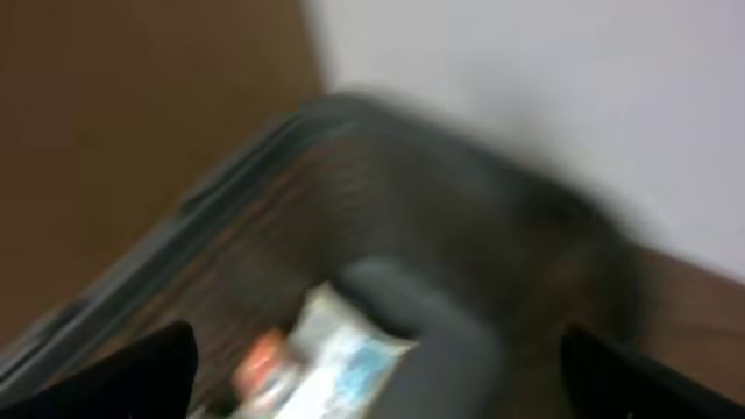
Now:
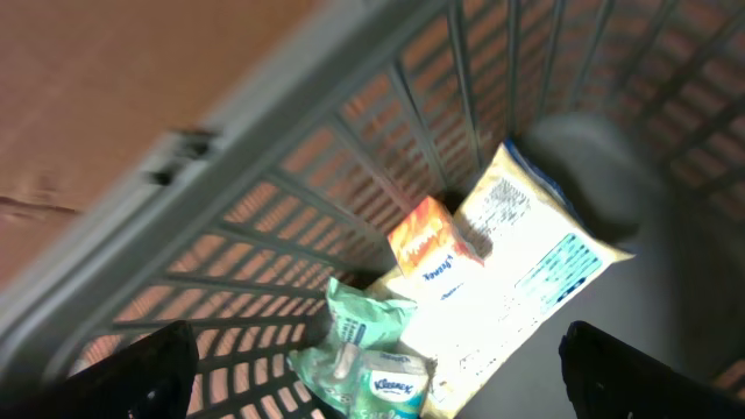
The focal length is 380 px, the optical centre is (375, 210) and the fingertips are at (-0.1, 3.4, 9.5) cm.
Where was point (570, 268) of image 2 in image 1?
[372, 363]
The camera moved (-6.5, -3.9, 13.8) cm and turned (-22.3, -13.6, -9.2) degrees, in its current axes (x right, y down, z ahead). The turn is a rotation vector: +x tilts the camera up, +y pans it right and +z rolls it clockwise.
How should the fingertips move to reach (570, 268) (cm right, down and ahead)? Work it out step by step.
Match in image 1: (372, 363)
Lens distortion: small
Without the rotation = (372, 363) rotated by (22.3, 13.6, 9.2) degrees = (449, 214)
Shift in x = 449 - 570 = -121 px
Pixels from centre = 449 - 375 = 74 px
Depth = (focal length * move right - pixels from centre * move ahead) / shift = (380 * (-6.5) - 74 * 13.8) / (-121) = (-2470 - 1021.2) / (-121) = -3491.2 / (-121) = 28.9 cm
Right of the camera ~ 15.1 cm
Down from the camera ~ 4.5 cm
Offset = (right, down, depth) - fingertips = (15.1, 4.5, 28.9) - (-0.1, 3.4, 9.5) = (15.2, 1.1, 19.4) cm
Between the fingers? no
